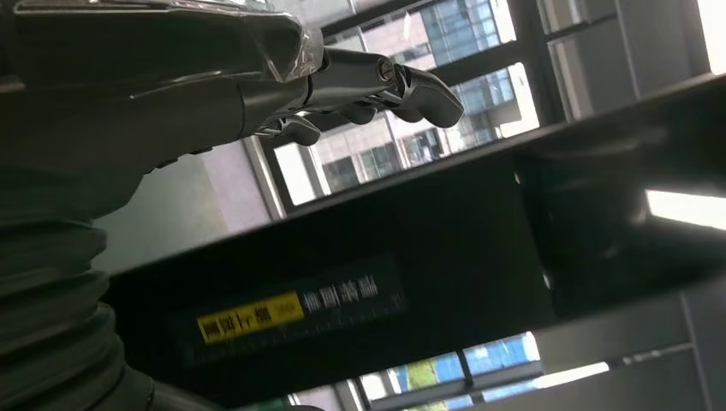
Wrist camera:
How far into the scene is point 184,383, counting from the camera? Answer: It's roughly 33.7 centimeters from the lens.
